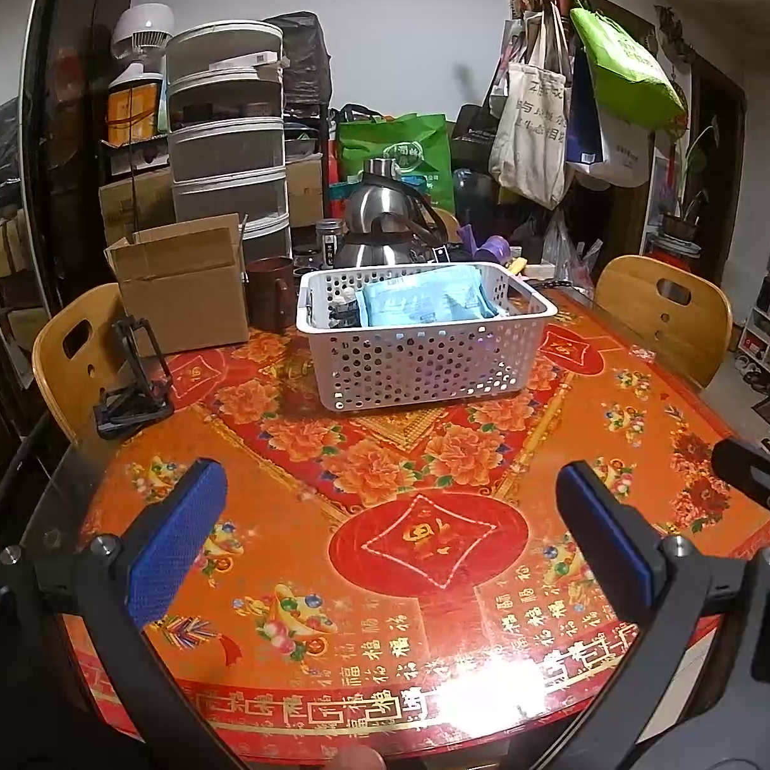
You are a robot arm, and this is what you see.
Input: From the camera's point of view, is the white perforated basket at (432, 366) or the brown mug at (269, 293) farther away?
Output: brown mug
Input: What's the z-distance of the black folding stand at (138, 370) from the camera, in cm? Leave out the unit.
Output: 40.1
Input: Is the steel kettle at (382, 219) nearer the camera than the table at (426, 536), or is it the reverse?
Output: table
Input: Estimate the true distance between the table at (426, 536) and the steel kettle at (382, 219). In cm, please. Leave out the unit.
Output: 47.3
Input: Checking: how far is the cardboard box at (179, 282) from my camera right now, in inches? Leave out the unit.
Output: 21.1
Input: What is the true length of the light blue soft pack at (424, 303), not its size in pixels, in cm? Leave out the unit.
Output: 15.0
